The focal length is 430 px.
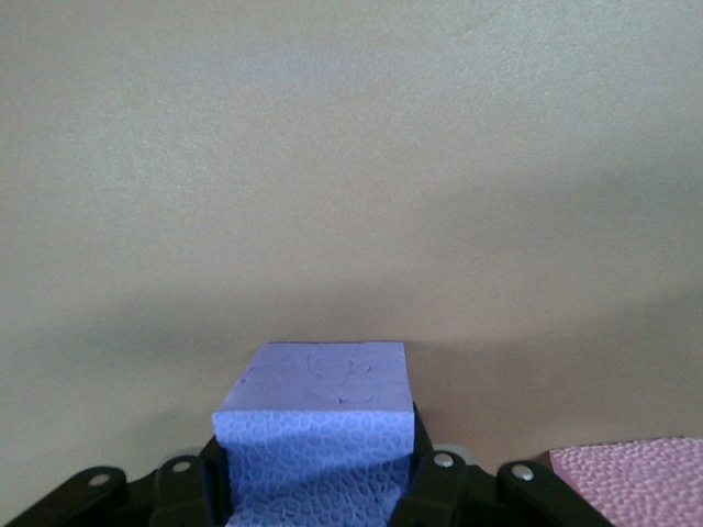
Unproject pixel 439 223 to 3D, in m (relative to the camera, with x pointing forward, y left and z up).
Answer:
(0.172, -0.035, 0.017)

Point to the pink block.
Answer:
(631, 478)

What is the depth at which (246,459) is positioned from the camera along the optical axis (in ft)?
0.393

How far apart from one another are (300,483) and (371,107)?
13.3 centimetres

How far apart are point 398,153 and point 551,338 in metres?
0.100

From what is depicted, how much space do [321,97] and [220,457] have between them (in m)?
0.131

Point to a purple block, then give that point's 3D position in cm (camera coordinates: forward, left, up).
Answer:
[316,424], at (11.6, 1.0, -4.4)

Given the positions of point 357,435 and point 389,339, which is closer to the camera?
point 357,435

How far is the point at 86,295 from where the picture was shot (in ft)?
0.630

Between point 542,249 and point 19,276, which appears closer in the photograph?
point 542,249

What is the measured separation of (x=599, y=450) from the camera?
18.1cm

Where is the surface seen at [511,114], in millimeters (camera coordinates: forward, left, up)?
(161, -60, 57)

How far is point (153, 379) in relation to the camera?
0.650 ft

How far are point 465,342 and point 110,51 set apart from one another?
0.188 m

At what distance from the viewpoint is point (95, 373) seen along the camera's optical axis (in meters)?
0.200

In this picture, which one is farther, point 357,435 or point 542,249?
point 542,249

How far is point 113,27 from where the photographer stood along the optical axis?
167mm

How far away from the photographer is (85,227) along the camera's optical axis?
0.185m

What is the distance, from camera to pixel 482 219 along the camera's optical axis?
0.558ft
